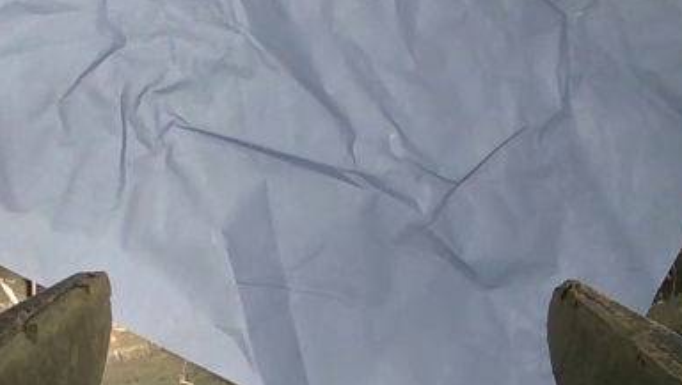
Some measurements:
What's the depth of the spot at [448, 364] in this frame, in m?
Looks like 0.395m.
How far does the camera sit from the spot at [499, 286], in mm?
Maybe 416mm.
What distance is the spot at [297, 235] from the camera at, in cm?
Somewhere near 34.8cm.
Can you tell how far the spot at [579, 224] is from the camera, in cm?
Roughly 44.7cm.
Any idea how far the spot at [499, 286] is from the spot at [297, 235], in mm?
About 130mm, straight-line.
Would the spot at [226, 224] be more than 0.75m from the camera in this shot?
no
